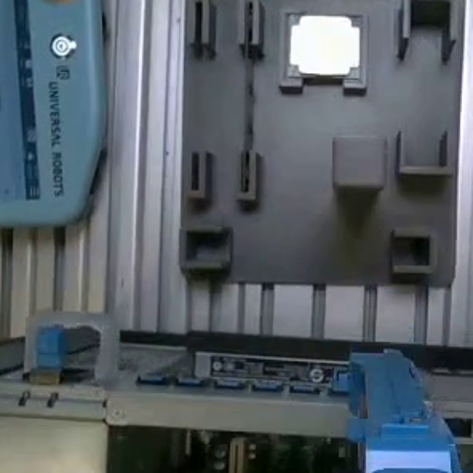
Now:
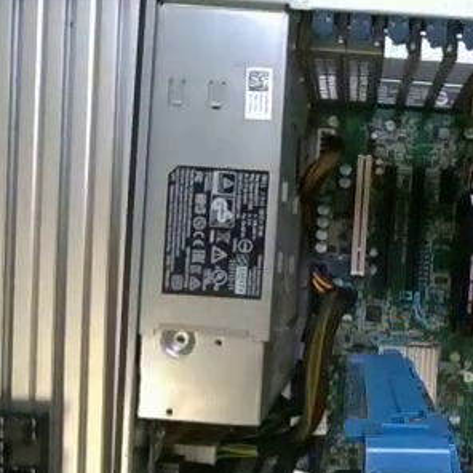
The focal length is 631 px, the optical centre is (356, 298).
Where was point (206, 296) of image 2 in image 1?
out of view
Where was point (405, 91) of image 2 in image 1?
hidden
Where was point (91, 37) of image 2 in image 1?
out of view
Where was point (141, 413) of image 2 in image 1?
out of view
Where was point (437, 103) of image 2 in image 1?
hidden
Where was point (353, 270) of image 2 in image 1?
out of view
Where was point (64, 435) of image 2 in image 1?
out of view
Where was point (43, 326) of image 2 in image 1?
out of view
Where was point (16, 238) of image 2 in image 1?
out of view
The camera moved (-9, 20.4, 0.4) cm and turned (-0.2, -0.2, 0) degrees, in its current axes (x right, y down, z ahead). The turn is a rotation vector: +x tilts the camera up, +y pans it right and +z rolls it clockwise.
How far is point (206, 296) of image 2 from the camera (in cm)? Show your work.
Match in image 1: out of view, so can't triangulate
Depth ≈ 31.7 cm
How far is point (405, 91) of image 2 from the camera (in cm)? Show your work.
Match in image 1: hidden, so can't triangulate
Depth ≈ 42.6 cm
